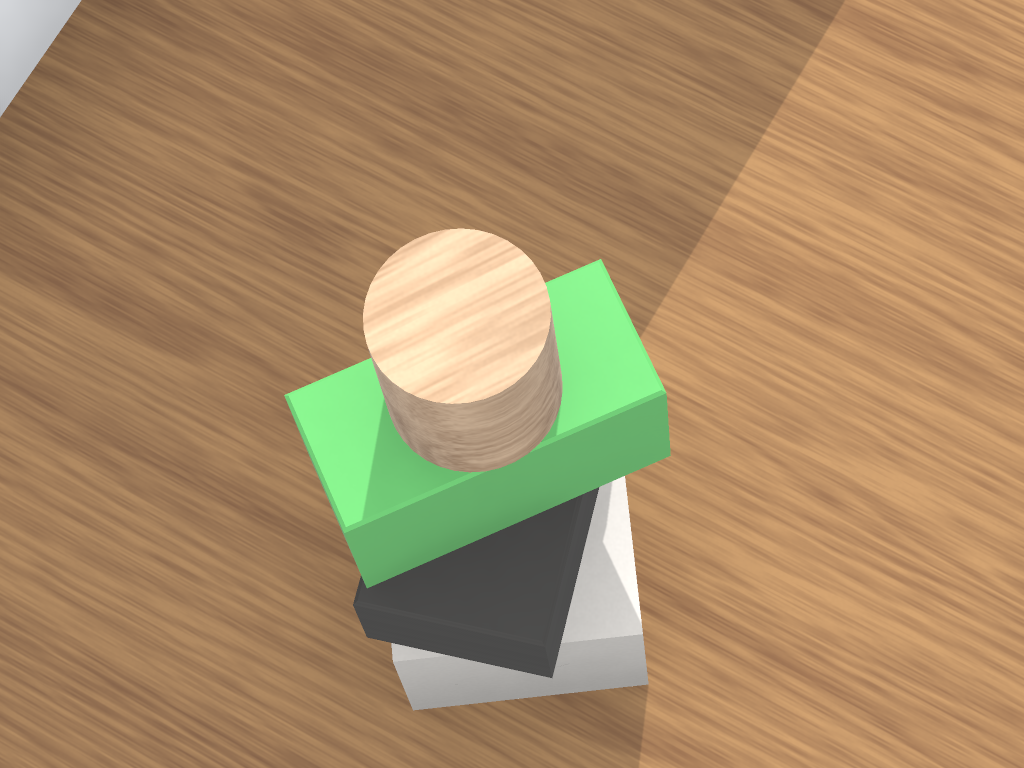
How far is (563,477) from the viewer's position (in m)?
0.538

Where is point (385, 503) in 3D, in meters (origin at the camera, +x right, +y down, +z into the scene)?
(-0.022, 0.021, 0.517)

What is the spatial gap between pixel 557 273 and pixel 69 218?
0.108 meters

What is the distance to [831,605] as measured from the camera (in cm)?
60.5

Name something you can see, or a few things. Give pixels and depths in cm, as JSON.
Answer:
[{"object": "block", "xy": [459, 508], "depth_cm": 53.0}]

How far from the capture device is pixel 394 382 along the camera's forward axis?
0.487 meters

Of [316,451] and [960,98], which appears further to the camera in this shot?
[960,98]

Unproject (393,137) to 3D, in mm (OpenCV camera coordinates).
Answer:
(-26, -54, 649)

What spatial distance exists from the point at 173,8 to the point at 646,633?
0.180 meters

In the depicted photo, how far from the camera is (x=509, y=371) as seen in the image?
1.597ft

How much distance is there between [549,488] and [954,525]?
0.109 meters

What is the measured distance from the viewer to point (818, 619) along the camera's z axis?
1.981 feet

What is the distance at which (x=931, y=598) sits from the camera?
0.604m

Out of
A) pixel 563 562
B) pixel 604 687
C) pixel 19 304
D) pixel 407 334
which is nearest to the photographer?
pixel 407 334

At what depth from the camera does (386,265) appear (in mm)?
495

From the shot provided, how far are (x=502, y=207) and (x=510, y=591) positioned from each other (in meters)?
0.122

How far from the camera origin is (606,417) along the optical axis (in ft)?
1.707

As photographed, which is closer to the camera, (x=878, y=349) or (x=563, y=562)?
(x=563, y=562)
